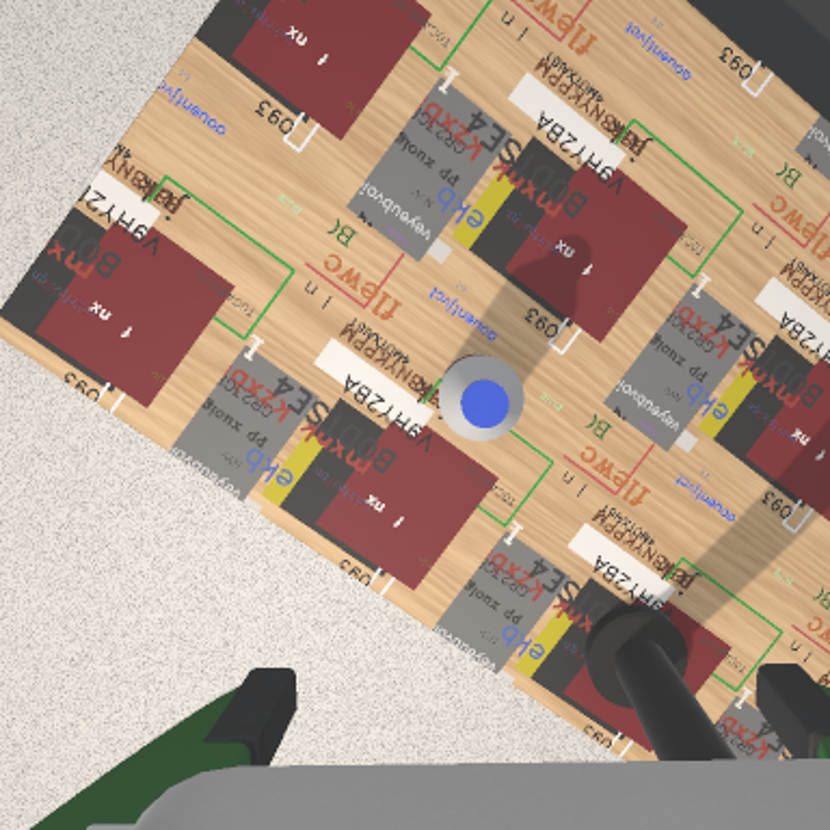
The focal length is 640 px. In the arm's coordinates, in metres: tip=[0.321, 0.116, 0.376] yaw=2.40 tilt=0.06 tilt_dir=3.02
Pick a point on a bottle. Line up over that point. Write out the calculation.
Bottle: pixel (480, 396)
Spot straight below the gripper: (469, 432)
Error right in the picture ≈ 0.003 m
Error up in the picture ≈ 0.043 m
Picture right, in the arm's axes = (cos(yaw), sin(yaw)) = (cos(2.40), sin(2.40)) = (-0.737, 0.675)
Picture up, in the arm's axes = (-sin(yaw), cos(yaw)) = (-0.675, -0.737)
Move = error right × picture right + error up × picture up = 0.003 × (-0.737, 0.675) + 0.043 × (-0.675, -0.737) = (-0.031, -0.030) m
New position = tip + move = (0.321, 0.116) + (-0.031, -0.030) = (0.290, 0.086) m
Length of the move = √((-0.031)² + (-0.030)²) = 0.043 m
Lined up to begin with (within 0.02 m)? 0.043 ≥ 0.02, so no
